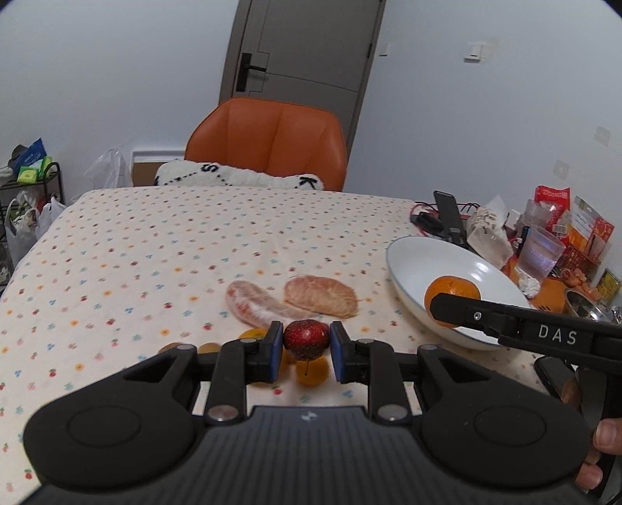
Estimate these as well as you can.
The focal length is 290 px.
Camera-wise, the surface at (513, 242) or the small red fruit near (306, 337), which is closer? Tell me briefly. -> The small red fruit near (306, 337) is nearer the lens.
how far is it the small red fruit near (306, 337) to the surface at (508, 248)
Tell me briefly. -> It's about 458mm.
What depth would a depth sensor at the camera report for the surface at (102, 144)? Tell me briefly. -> Depth: 1255mm.
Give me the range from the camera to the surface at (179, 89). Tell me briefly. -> It's roughly 1276mm from the lens.
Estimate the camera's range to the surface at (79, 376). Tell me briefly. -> Its depth is about 148mm.
